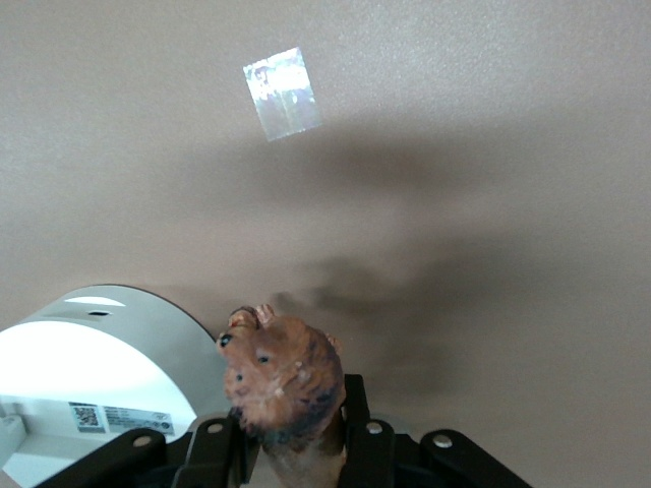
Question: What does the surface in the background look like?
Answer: A plain, smooth, beige-grey surface

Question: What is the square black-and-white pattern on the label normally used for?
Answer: It is a code that's scanned to bring up stored information.

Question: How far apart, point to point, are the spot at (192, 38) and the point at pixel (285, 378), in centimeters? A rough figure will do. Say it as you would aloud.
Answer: Thirteen centimetres

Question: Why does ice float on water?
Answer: Ice floats because it is less dense than liquid water.

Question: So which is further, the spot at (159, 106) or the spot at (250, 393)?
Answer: The spot at (159, 106)

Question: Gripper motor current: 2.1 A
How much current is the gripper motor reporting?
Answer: The gripper motor is reporting 2.1 A.

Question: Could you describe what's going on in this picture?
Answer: A black gripper is holding a reddish-brown object that looks like an animal figurine. To the left is a white, rounded object with a printed label, and a small shiny, clear patch sits on the plain surface beyond. Soft, blurry shadows fall across that surface.

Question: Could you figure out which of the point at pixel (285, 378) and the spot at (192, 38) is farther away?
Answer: The spot at (192, 38)

